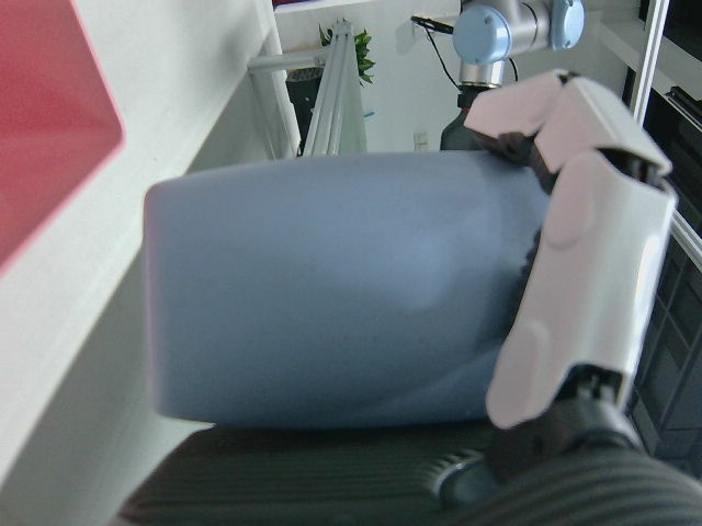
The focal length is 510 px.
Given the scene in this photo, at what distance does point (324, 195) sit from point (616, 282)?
5.3 cm

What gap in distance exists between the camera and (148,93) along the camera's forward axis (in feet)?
1.835

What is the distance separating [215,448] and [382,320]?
0.040 m

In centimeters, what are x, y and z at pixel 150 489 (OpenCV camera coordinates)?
(-3.3, 3.7, 8.4)

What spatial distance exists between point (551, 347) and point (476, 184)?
41 millimetres

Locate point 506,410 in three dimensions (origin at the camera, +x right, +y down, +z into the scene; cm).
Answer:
(2.5, 2.3, 8.3)

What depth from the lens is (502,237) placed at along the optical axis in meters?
0.101

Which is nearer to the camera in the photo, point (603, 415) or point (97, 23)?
point (603, 415)

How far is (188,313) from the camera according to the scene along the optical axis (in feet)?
0.317

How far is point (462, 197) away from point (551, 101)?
26mm

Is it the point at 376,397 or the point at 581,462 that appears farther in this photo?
the point at 376,397

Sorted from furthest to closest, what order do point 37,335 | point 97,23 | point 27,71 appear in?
1. point 97,23
2. point 37,335
3. point 27,71

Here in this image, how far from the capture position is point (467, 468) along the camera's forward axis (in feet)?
0.269

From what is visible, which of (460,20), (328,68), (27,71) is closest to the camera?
(27,71)

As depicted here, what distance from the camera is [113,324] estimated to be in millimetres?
464

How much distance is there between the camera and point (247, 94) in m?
0.915

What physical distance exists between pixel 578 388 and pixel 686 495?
0.018 meters

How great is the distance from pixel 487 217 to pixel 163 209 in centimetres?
6.4

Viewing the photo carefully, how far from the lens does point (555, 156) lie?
0.304 ft

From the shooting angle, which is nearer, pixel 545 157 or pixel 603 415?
pixel 603 415

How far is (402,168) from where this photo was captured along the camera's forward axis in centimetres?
10.7

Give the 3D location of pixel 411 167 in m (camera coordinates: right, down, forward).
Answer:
(0.013, -0.021, 0.108)

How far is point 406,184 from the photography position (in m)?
0.103
